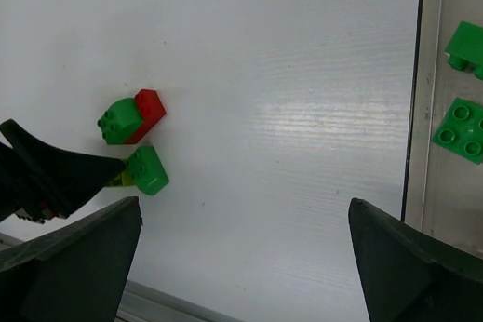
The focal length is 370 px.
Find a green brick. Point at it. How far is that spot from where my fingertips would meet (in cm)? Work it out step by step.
Where the fingertips would meet: at (243, 206), depth: about 14.9 cm
Green brick: at (149, 175), depth: about 39.1 cm
Forward = object depth - fingertip depth = 39.1 - 14.9 = 24.2 cm
Right of the fingertips: about -11.0 cm
Down from the fingertips: about -0.2 cm
Straight-line distance = sqrt(forward^2 + right^2 + down^2) = sqrt(24.2^2 + (-11.0)^2 + (-0.2)^2) = 26.6 cm
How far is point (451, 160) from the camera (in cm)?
24.6
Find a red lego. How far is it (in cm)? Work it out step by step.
Position in the image: (151, 108)
Edges: (143, 135), (153, 90)
Span in the image = sqrt((153 - 143)^2 + (135 - 90)^2) = 46 px
Physical span: about 5.1 cm
Distance = focal length * physical span / span in the image = 370 * 5.1 / 46 = 41.0 cm
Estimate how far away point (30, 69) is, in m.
0.563
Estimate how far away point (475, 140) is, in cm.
21.6
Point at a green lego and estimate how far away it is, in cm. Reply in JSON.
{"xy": [477, 47], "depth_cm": 20.5}
